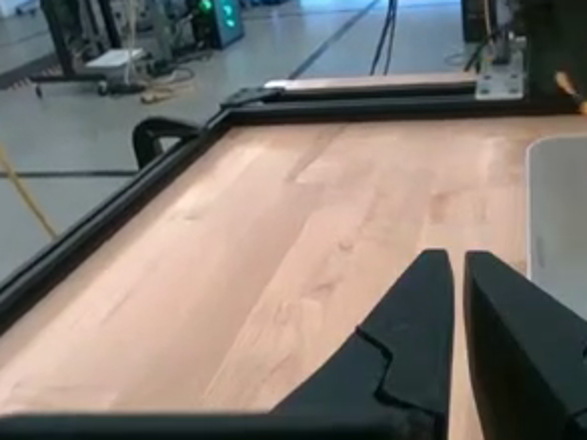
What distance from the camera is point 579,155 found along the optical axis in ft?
1.248

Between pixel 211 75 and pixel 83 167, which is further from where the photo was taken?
pixel 211 75

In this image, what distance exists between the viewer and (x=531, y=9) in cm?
32.1

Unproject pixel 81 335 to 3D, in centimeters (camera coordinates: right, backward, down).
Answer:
(-12.9, -43.6, 7.0)

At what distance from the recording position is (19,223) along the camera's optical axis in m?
2.517

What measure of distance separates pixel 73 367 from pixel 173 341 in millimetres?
57

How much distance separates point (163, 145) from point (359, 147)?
0.215 meters

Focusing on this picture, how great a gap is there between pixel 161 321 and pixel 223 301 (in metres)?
0.039

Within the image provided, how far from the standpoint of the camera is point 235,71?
12.037ft

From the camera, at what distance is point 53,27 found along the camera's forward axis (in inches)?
152.94

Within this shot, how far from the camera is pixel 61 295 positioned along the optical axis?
0.484 meters

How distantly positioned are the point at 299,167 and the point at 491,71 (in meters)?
0.253

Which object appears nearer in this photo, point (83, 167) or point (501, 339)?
point (501, 339)

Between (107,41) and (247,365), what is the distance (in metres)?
4.033

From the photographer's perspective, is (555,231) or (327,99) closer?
(555,231)

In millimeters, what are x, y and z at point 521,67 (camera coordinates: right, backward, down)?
(248, -669, -167)

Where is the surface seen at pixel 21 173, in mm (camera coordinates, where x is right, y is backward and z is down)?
(-1131, -2949, -208)

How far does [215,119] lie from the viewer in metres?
0.723

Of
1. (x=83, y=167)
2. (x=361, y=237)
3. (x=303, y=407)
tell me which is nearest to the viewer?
(x=303, y=407)

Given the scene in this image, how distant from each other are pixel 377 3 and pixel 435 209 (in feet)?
13.825

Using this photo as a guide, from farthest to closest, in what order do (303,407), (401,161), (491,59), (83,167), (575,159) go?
(83,167)
(491,59)
(401,161)
(575,159)
(303,407)

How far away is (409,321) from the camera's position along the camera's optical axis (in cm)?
7.8

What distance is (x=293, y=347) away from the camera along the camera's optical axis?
1.255ft
